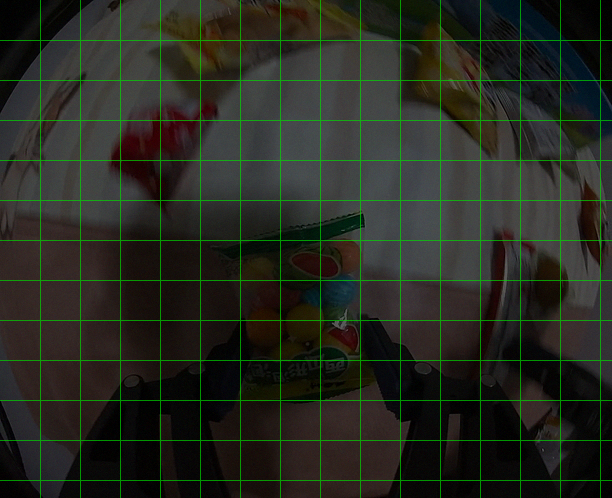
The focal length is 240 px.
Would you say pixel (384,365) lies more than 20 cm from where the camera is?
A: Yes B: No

B

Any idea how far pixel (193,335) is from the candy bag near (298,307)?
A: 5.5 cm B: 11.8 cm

A

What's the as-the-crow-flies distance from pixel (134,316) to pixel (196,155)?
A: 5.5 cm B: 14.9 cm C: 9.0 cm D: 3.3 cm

C

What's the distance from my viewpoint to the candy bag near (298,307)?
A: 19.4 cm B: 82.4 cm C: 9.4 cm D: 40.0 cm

C

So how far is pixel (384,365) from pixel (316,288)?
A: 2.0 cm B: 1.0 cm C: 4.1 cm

C

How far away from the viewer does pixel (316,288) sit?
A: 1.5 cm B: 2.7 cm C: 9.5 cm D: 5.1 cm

C

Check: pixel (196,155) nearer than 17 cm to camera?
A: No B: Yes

B

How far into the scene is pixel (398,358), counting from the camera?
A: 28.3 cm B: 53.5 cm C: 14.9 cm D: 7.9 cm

D

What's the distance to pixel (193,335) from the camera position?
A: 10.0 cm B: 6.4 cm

A

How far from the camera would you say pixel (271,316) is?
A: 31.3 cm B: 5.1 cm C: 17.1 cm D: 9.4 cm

D

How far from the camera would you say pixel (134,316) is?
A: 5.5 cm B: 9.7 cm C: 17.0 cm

B

